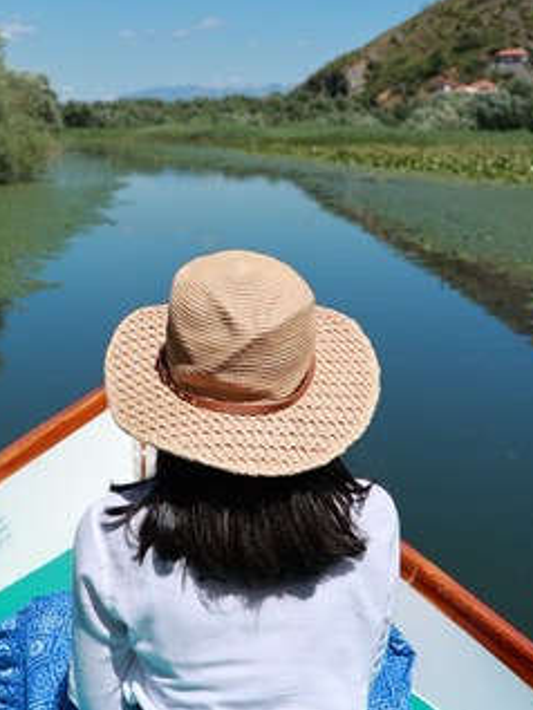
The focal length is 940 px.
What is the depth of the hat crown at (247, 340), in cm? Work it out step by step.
Edge pixels: (240, 249), (240, 411)
True size: about 19.4 cm
Size in pixels = 411 - 249 = 162 px
Distance from the camera = focal length * true size / size in pixels = 940 * 19.4 / 162 = 112.6 cm
